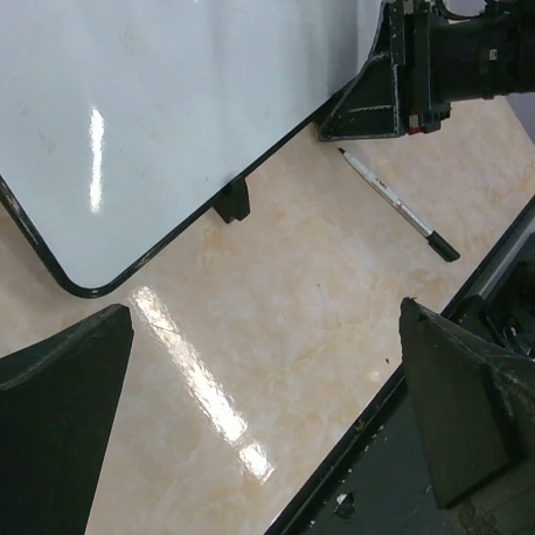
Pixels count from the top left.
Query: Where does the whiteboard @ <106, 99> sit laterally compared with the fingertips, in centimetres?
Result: Approximately 8.3 cm left.
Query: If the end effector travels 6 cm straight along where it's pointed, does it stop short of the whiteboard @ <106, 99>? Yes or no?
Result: Yes
